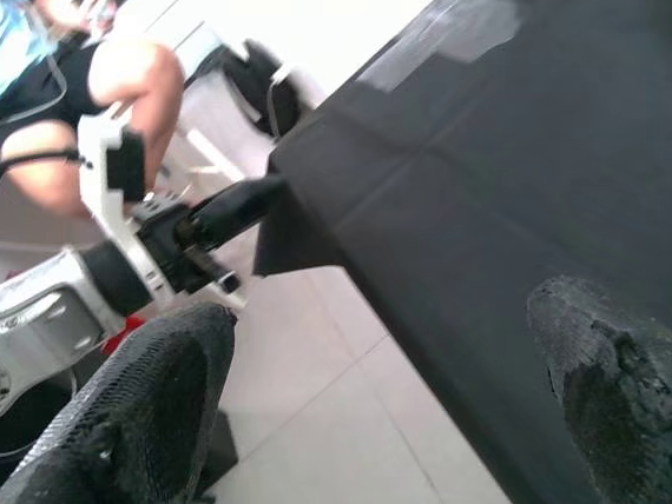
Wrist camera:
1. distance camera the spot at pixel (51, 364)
28.5 cm
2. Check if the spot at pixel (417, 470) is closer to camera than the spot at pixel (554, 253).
no
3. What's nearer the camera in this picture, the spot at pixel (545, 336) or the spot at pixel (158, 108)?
the spot at pixel (545, 336)
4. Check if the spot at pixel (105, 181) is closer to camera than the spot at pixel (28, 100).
yes
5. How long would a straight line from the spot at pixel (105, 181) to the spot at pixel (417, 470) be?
81.2 cm
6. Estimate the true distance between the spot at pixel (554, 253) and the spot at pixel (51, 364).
28.3 cm
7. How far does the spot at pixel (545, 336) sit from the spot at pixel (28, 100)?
120.7 cm
